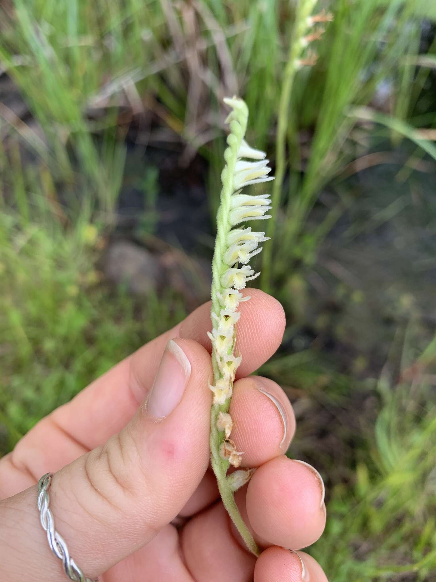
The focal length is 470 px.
Give the true size of the green flower stem at <217, 290> along its longest axis. Use mm. Approximately 95 millimeters
how big is the spiraling flower arrangement at <229, 295> lengthwise
Use mm. Approximately 94 millimeters
